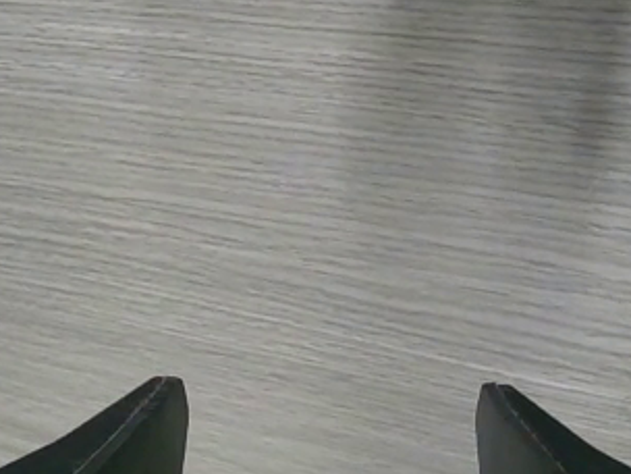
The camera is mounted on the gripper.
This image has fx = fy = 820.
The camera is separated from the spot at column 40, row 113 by 0.240m.
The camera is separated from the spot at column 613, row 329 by 0.204m.
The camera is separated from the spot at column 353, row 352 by 0.239m.
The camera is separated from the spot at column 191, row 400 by 0.274m.
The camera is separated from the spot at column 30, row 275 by 0.274m.
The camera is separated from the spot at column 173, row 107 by 0.222m.
